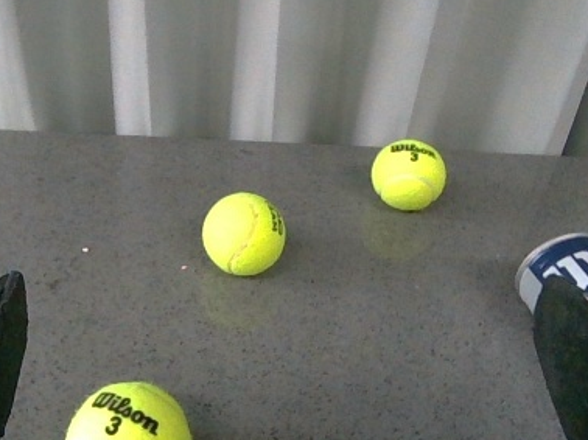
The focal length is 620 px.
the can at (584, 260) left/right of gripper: right
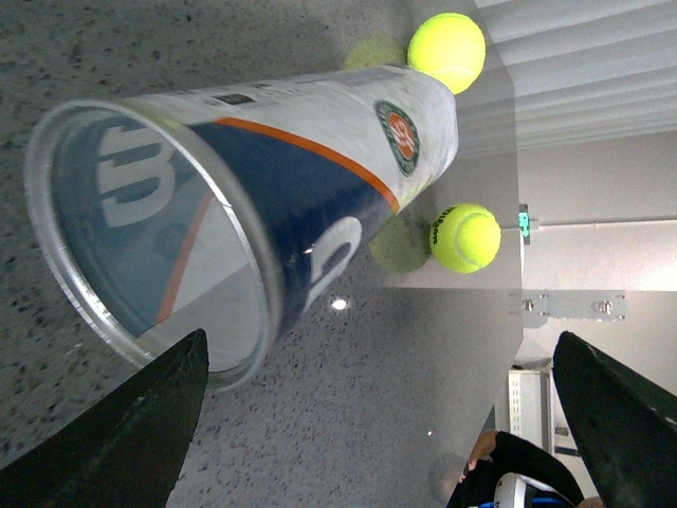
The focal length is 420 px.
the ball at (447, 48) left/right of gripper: right
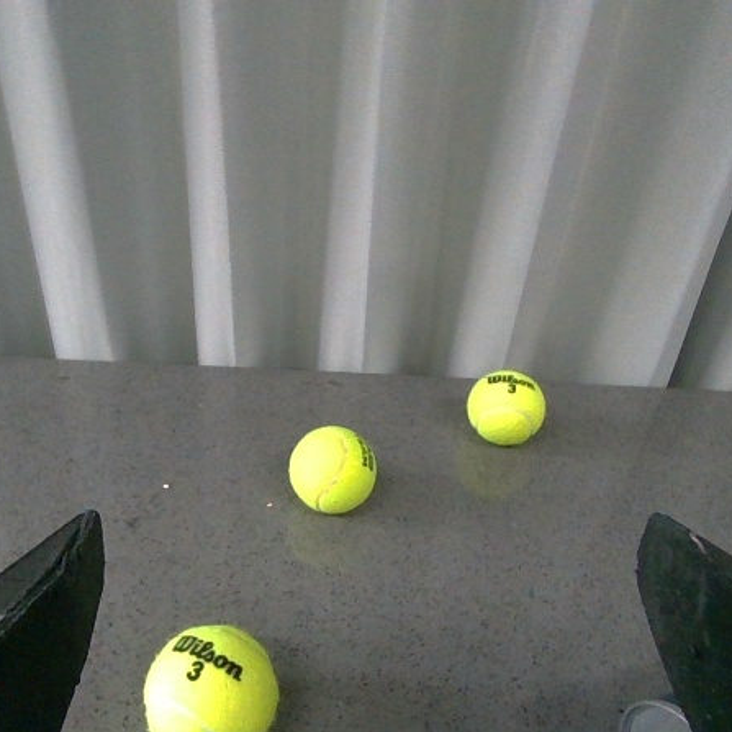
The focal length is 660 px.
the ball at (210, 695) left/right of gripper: left
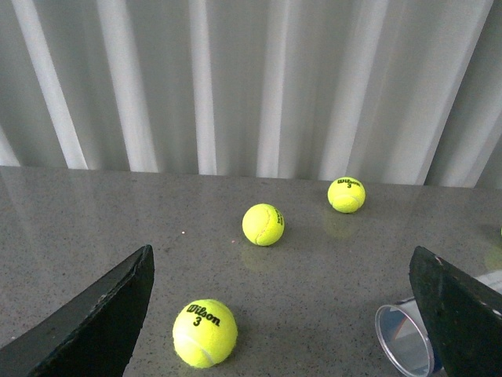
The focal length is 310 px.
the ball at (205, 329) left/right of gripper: left
